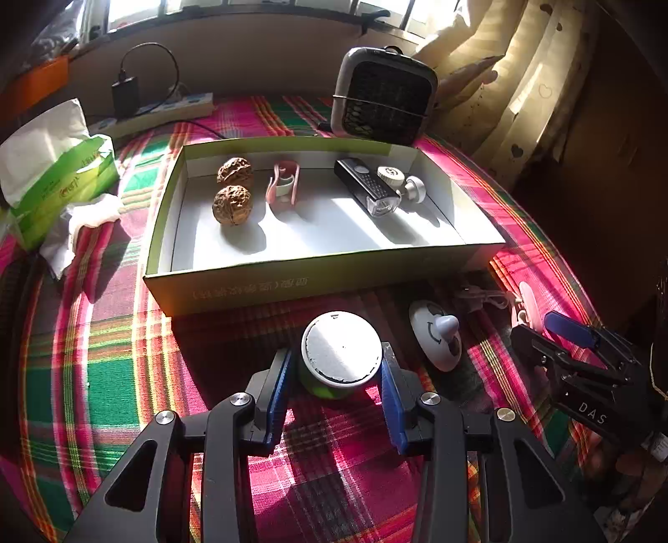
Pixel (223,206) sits 152 millimetres from the camera.
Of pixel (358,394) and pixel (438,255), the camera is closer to pixel (358,394).
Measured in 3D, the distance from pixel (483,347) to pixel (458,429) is 113 millimetres.
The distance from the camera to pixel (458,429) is 61 millimetres.
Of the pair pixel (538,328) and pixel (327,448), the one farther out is pixel (538,328).
